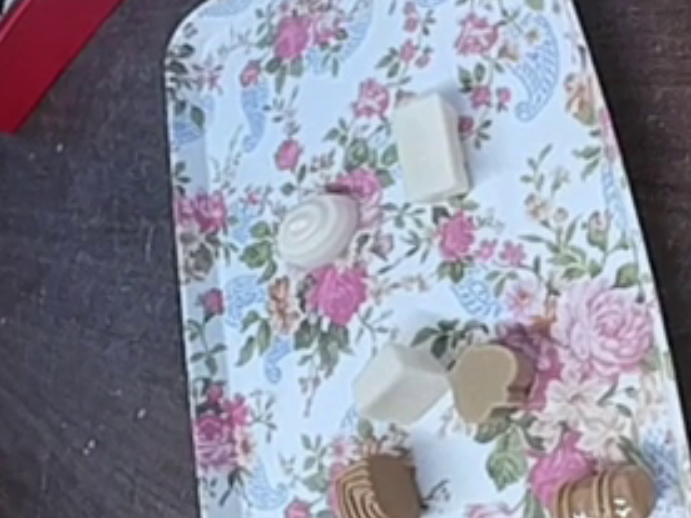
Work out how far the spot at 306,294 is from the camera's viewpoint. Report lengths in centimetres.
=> 35.1 cm
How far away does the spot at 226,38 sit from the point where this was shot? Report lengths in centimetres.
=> 41.2 cm
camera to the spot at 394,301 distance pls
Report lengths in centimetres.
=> 31.9 cm
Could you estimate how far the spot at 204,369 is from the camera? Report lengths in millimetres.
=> 376 mm
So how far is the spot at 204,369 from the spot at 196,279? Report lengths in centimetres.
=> 4.2 cm
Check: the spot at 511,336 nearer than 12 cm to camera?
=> no
